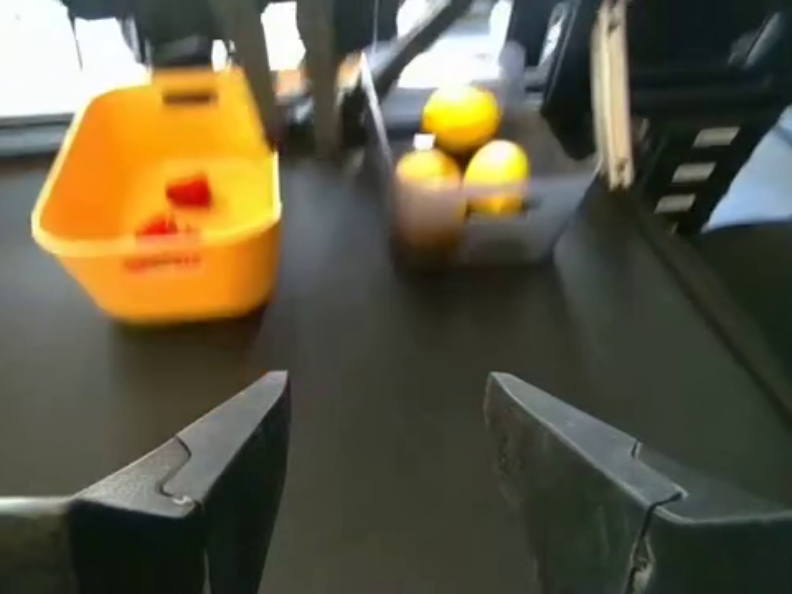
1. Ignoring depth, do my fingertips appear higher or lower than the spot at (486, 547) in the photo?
higher
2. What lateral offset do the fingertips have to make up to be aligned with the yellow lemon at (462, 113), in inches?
3 right
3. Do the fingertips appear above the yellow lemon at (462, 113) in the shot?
no
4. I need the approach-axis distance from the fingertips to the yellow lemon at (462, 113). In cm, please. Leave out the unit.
37
